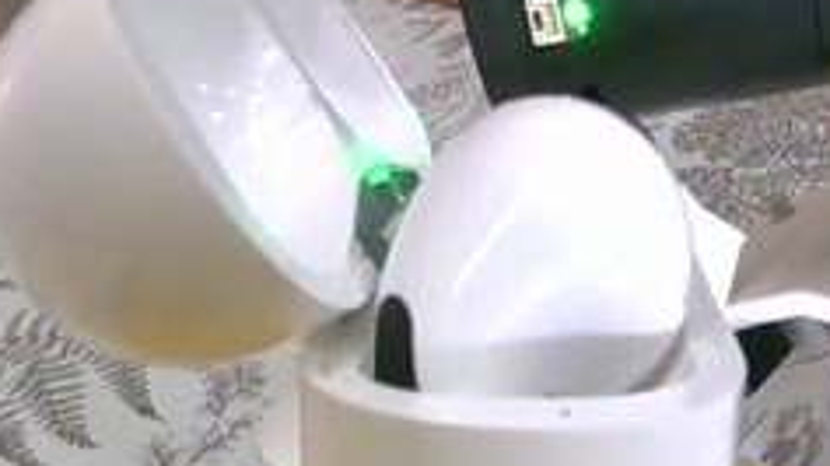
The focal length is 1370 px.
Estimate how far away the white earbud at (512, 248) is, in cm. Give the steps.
True span ≈ 1.4 cm
Edge pixels: (393, 248), (691, 248)
Span in pixels = 691 − 393 = 298 px
Depth = focal length × true span ÷ span in pixels = 1370 × 1.4 ÷ 298 = 6.4 cm
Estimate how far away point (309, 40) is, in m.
0.075
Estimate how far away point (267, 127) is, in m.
0.065
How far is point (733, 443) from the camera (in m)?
0.062
